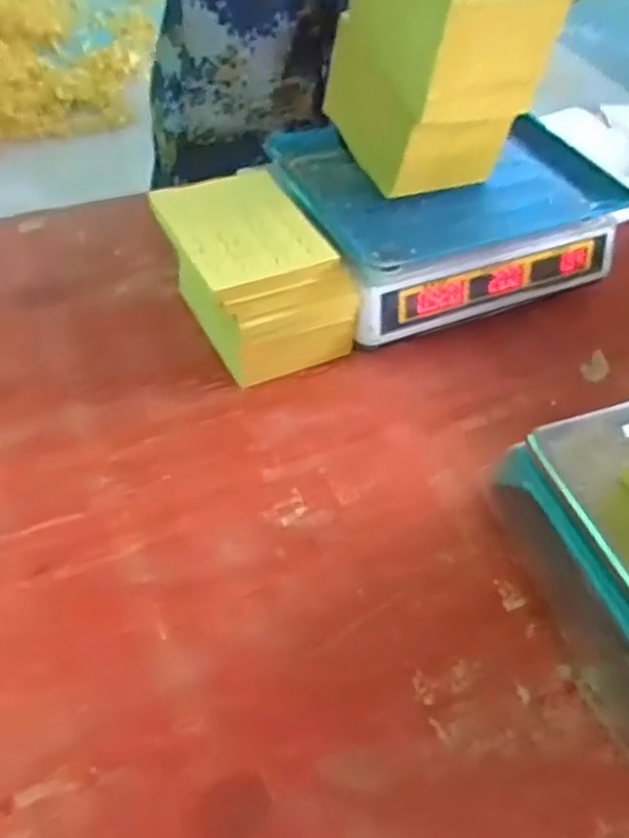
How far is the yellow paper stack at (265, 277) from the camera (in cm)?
66.5
